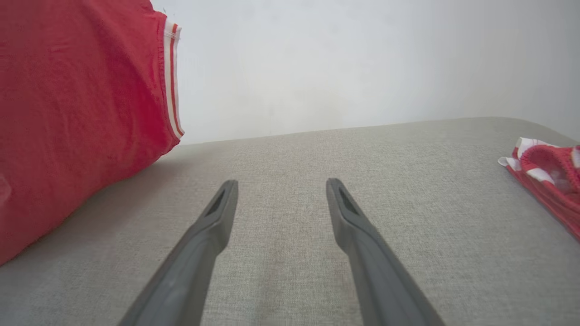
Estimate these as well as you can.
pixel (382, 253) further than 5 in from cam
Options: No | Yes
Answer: No
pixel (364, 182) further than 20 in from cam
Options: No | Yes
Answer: No
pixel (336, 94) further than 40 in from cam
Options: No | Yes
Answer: No
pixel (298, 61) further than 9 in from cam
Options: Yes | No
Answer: Yes
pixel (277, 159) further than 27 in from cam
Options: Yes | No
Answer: No
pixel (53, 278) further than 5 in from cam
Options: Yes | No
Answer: Yes
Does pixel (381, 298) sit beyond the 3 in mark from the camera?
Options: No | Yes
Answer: No
